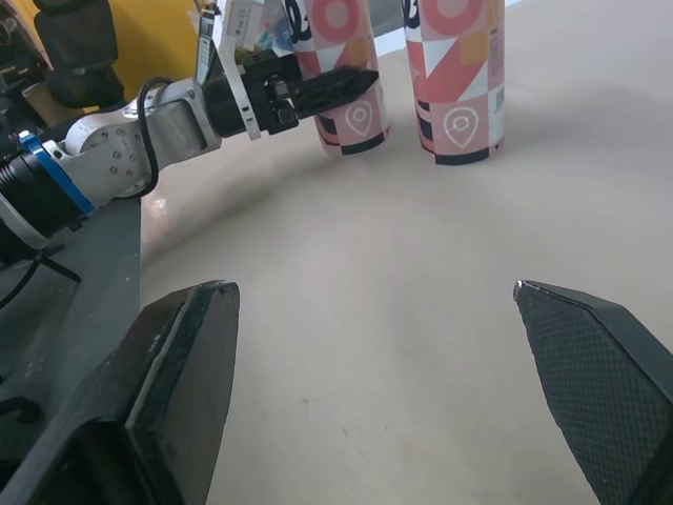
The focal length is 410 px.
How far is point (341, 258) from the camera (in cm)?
26.4
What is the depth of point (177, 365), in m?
0.06
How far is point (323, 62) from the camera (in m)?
0.31
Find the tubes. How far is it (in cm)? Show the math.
Location: (452, 83)
Edges: (412, 82), (503, 82)
Size in the image = 503 - 412 = 91 px
True size ≈ 6.0 cm
Distance = focal length * true size / size in the image = 410 * 6.0 / 91 = 27.0 cm
